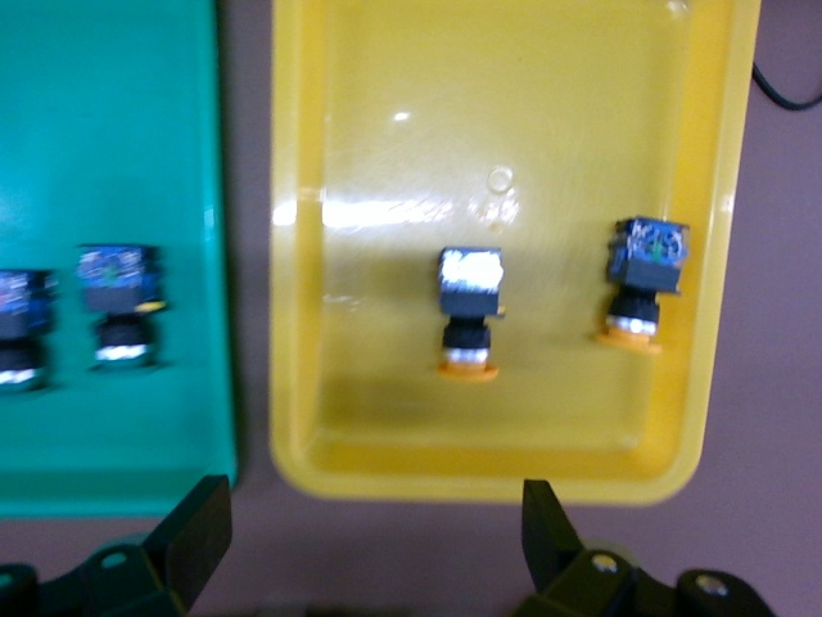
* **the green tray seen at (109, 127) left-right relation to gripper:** Left.
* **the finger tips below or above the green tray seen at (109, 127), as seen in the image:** Below.
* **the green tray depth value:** 29.7 centimeters.
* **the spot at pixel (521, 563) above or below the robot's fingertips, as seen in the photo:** Below.
